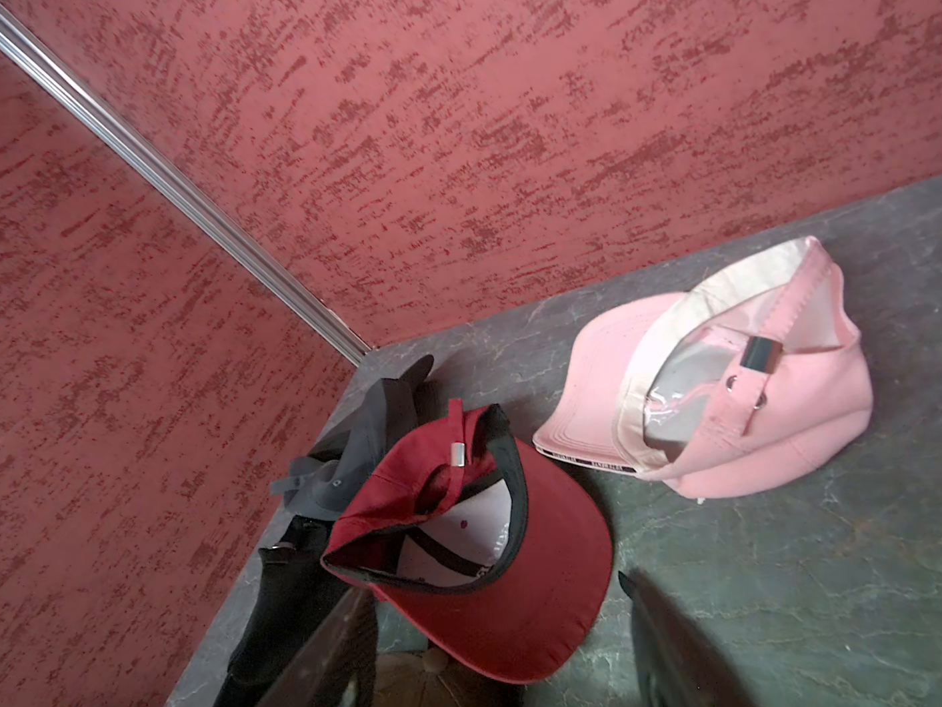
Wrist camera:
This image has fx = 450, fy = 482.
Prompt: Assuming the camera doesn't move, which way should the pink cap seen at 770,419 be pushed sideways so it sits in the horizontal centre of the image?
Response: left

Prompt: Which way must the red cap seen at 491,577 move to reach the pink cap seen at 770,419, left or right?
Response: right

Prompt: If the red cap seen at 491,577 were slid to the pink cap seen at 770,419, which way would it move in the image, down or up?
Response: up

